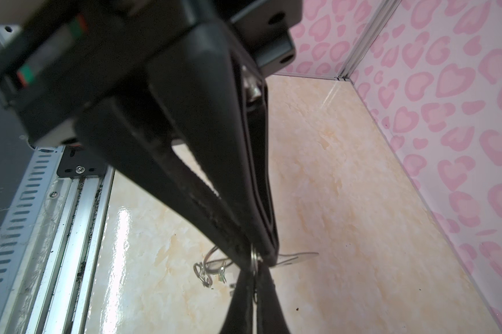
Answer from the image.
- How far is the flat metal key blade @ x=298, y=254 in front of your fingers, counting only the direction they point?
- 0.189 meters.
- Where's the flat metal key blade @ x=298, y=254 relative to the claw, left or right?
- Right.
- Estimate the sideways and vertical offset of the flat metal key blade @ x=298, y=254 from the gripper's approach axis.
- Right 0.088 meters / down 0.219 meters.
